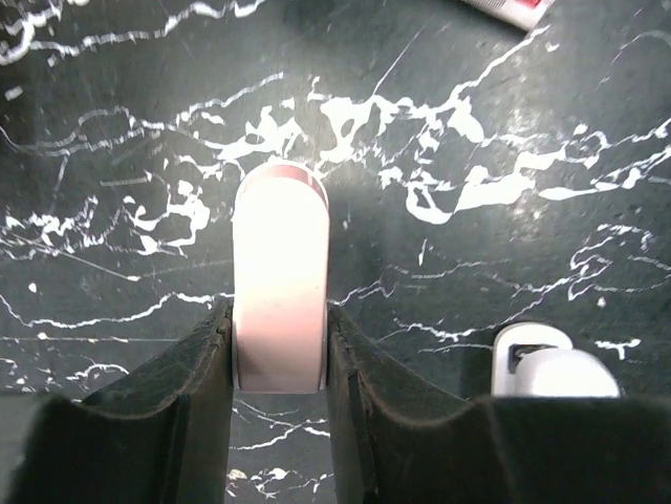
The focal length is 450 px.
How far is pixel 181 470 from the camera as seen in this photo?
0.061 m

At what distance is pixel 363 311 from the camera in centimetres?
21.1

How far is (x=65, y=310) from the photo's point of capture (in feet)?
0.742

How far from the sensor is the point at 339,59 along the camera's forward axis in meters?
0.202

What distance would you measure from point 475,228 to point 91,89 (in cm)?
19.5

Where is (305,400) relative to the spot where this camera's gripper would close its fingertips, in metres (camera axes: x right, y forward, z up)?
(0.004, 0.069, -0.052)

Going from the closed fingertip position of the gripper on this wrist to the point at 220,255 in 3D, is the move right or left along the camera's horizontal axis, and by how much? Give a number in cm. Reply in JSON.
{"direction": "left", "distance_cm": 3.7}

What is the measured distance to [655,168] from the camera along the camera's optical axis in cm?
19.4

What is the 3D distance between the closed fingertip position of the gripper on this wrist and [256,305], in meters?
0.038

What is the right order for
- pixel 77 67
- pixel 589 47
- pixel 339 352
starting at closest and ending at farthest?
pixel 339 352, pixel 589 47, pixel 77 67

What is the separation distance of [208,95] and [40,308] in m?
0.145

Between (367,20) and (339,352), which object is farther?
(367,20)

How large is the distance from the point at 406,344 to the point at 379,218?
0.058 meters

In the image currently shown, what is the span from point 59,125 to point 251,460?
0.643ft

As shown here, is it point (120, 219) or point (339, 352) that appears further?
point (120, 219)

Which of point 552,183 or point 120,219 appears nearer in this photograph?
point 552,183

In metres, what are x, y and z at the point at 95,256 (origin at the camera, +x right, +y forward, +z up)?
(-0.124, 0.222, -0.002)

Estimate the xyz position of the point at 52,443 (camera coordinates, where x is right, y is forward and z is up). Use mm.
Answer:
(-22, 33, -15)

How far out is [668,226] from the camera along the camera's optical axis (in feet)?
0.641

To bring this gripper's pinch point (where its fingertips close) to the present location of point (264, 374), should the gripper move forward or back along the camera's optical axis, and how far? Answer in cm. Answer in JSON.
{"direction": "back", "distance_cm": 3.1}

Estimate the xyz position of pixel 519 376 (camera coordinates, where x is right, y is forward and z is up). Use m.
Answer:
(0.065, 0.167, -0.044)

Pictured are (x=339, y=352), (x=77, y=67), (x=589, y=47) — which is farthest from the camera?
(x=77, y=67)

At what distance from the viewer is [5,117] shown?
220 mm

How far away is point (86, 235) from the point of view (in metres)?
0.221

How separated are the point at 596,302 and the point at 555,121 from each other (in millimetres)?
77

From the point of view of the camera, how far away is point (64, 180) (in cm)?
22.0

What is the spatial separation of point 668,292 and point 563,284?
0.039 metres
